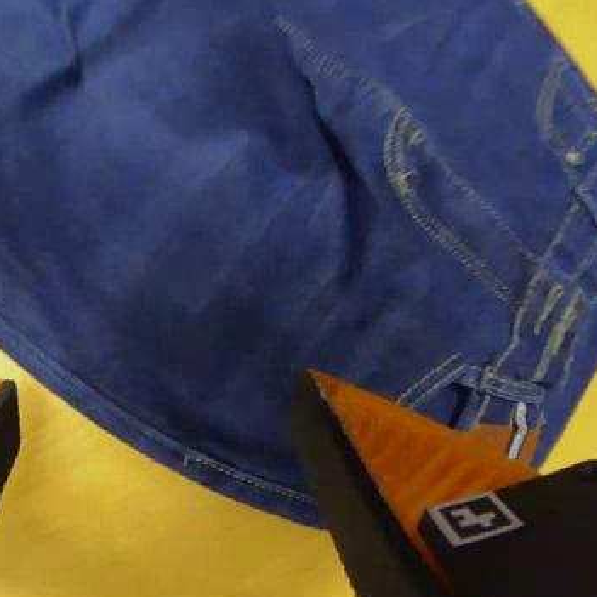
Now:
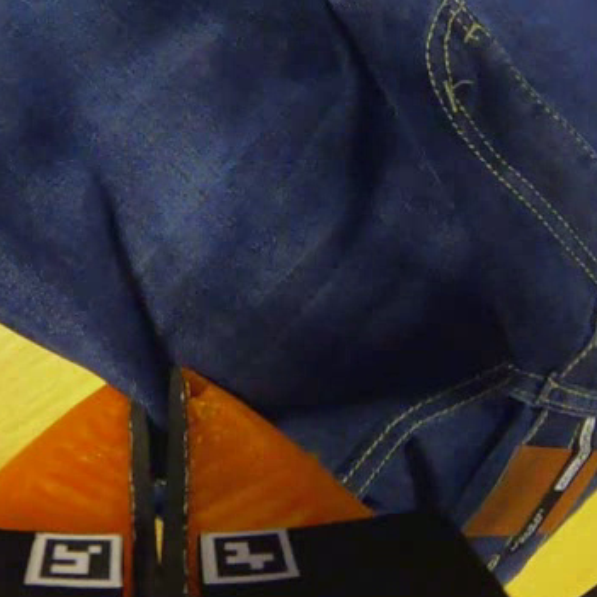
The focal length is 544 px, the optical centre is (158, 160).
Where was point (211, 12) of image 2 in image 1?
[241, 128]
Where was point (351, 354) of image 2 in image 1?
[343, 352]
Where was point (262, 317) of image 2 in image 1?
[284, 326]
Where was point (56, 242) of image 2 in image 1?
[143, 273]
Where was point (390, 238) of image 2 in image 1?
[363, 273]
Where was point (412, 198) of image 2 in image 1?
[376, 246]
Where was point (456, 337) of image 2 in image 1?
[412, 341]
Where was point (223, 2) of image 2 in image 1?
[252, 109]
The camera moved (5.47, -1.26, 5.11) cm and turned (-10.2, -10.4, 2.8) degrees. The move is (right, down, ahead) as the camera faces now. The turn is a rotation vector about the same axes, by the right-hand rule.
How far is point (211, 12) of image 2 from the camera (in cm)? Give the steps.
Same point in image 1: (241, 128)
Lens distortion: too large to triangulate
Estimated depth ≈ 14.4 cm
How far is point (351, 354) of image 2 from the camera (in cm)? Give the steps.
Same point in image 1: (343, 352)
Lens distortion: too large to triangulate
Estimated depth ≈ 12.7 cm
